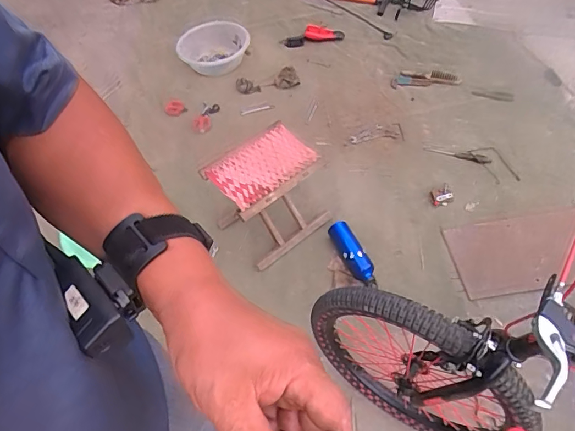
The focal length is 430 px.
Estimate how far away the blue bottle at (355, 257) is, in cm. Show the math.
Edge pixels: (334, 222), (375, 285)
Real span ~ 24.3 cm
Span in the image = sqrt((375 - 334)**2 + (285 - 222)**2) = 75 px
Depth = focal length * real span / span in the image = 430 * 24.3 / 75 = 139.3 cm
